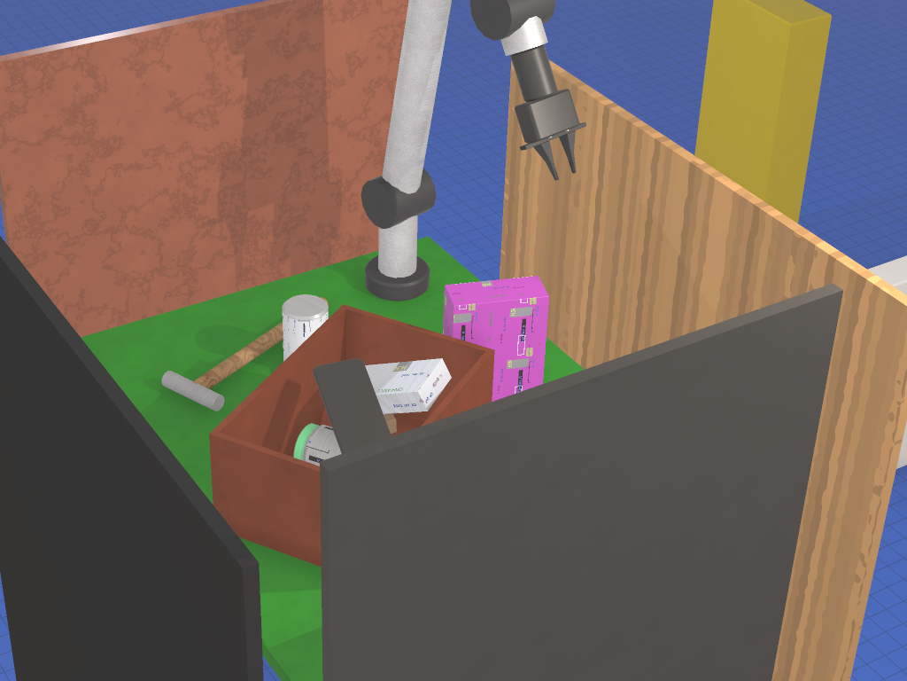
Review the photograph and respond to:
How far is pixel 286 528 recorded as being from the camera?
8.060 ft

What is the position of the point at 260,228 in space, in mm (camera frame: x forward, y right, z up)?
(3105, -341, 199)

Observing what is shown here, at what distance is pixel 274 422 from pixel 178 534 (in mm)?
483

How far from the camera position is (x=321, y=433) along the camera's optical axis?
2544mm

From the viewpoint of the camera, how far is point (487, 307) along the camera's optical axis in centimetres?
263.9

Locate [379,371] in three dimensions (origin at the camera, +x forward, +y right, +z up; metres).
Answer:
(2.632, -0.111, -0.046)

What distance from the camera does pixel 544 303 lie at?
2660 mm

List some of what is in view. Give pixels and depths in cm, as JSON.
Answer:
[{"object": "hammer", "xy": [221, 371], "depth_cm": 281.3}]

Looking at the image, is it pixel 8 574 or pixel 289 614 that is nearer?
pixel 289 614

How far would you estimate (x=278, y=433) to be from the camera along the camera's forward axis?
8.561 feet

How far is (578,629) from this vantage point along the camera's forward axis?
7.720ft

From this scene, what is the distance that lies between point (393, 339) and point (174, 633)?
2.092 feet

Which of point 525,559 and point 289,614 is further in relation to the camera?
point 289,614

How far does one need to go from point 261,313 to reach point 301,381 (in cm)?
39.4

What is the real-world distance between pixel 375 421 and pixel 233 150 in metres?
0.694

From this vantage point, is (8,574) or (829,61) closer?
(8,574)

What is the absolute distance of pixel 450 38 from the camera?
5972mm

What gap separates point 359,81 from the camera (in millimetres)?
3062
